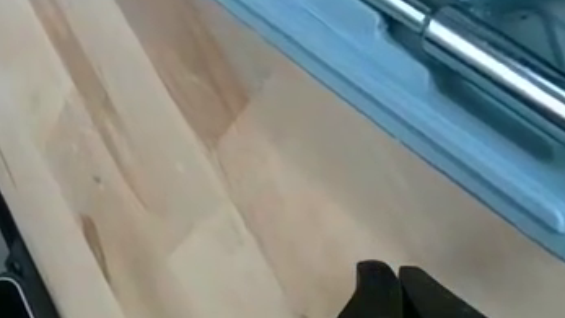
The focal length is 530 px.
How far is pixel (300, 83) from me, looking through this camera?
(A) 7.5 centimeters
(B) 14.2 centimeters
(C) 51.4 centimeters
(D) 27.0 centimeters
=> (B)
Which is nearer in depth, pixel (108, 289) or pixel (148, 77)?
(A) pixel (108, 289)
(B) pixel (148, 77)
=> (B)
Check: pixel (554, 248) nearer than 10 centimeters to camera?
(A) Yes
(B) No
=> (A)
